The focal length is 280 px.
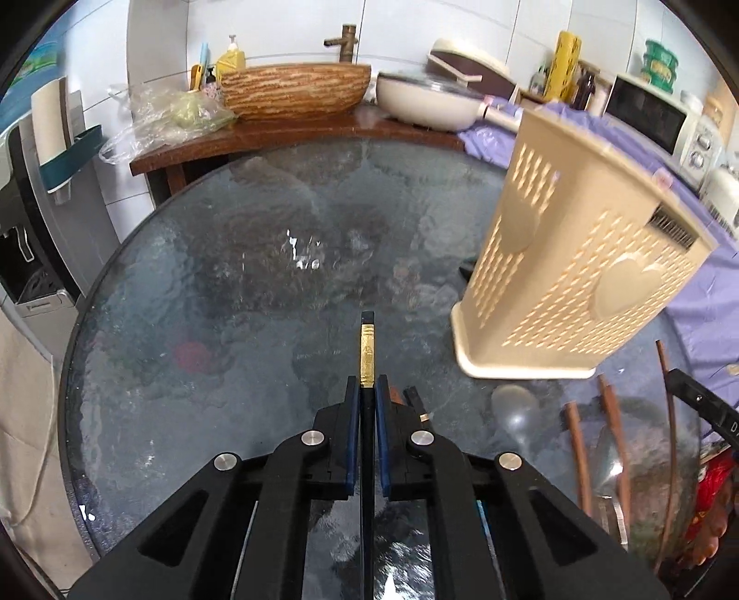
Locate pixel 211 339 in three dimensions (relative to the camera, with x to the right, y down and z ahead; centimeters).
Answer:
(-10.9, 2.0, 17.5)

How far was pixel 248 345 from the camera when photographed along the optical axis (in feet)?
0.579

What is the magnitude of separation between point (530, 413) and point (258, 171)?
1.382 feet

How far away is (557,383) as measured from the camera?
0.178m

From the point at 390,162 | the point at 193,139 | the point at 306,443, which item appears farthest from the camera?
the point at 193,139

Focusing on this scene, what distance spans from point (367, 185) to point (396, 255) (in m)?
0.142

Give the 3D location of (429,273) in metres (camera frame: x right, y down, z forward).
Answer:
(0.052, -0.032, 0.239)

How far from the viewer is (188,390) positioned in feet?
0.490

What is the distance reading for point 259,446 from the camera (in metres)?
0.136

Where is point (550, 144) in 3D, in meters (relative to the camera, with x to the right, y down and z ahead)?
(0.073, -0.067, 0.082)

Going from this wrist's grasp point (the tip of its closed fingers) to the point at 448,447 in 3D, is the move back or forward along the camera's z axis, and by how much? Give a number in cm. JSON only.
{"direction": "back", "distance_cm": 5.7}

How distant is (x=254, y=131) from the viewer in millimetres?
470

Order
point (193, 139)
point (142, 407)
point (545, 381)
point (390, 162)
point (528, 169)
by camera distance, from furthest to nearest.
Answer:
point (193, 139) > point (390, 162) > point (545, 381) > point (142, 407) > point (528, 169)

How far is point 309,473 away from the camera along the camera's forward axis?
67 mm

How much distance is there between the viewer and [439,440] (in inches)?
3.02

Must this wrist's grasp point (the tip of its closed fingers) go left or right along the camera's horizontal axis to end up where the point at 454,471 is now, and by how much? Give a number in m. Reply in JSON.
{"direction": "right", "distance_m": 0.023}

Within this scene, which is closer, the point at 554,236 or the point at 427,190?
the point at 554,236

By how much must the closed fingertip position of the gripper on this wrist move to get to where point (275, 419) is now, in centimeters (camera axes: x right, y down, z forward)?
(-5.3, 2.8, 1.8)

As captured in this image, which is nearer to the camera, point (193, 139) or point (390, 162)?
point (390, 162)

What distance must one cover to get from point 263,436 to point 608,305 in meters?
0.205

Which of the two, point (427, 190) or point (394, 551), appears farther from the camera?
point (427, 190)

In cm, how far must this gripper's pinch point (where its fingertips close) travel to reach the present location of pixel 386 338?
6.4

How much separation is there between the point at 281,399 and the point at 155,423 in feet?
0.292

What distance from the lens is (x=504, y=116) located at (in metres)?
0.514

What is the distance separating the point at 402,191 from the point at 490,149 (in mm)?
432

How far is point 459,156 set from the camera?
0.475 meters

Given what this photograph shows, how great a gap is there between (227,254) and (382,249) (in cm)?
14.2
